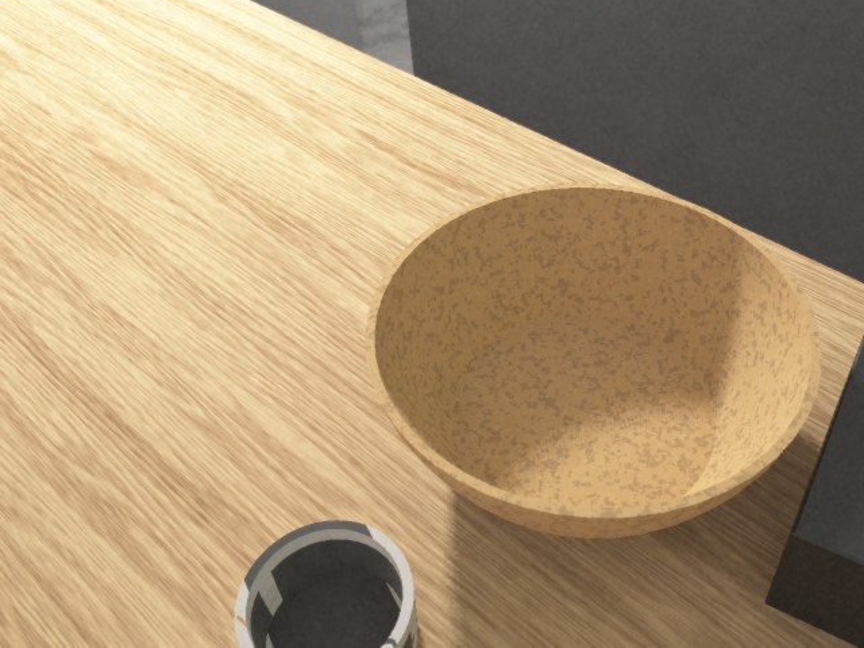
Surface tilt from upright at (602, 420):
90 degrees
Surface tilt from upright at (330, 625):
90 degrees
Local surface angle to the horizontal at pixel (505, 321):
56 degrees
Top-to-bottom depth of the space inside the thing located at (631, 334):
46 mm
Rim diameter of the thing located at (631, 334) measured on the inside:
135 mm
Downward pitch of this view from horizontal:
46 degrees
